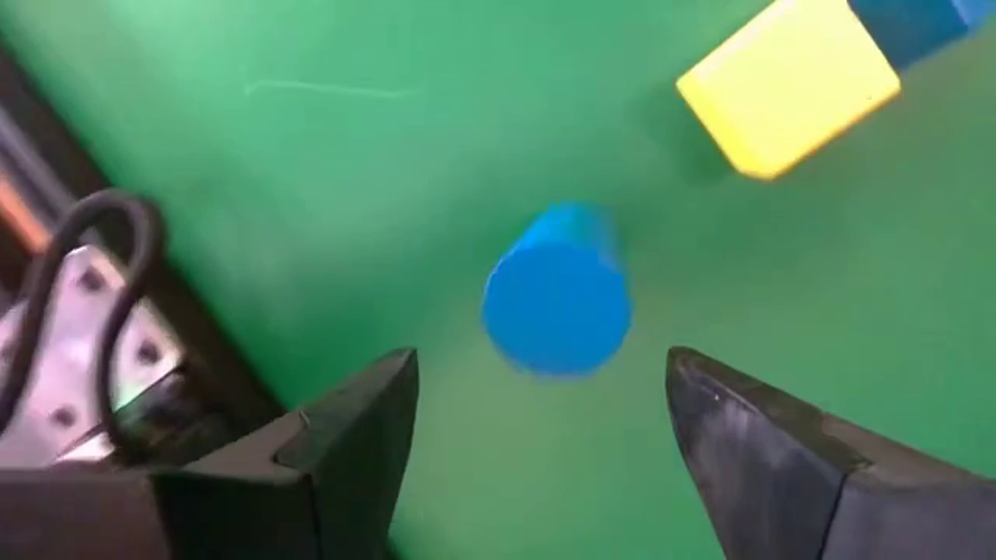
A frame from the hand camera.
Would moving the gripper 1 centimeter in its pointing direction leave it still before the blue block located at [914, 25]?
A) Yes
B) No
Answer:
A
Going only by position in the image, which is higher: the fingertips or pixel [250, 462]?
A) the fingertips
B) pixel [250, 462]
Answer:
A
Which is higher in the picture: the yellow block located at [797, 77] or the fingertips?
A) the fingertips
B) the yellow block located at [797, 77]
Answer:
B
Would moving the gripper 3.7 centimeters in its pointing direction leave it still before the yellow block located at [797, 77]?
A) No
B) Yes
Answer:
A
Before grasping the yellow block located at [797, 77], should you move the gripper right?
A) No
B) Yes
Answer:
B
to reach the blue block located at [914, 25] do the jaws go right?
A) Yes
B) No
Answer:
A
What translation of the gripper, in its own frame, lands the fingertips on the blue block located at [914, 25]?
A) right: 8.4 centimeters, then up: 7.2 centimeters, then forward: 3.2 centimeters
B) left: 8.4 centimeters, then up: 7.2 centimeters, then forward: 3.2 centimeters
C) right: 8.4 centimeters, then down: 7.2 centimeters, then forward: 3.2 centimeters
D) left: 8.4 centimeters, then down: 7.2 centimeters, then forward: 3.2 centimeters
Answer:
A
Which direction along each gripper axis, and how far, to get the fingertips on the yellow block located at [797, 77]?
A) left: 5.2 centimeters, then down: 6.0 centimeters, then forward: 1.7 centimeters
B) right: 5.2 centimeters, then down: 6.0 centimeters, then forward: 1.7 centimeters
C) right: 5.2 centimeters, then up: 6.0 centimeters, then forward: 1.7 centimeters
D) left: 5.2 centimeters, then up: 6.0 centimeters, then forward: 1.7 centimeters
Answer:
C
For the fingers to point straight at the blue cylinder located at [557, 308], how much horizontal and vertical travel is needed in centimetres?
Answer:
Right: 0.1 centimeters, then up: 1.8 centimeters
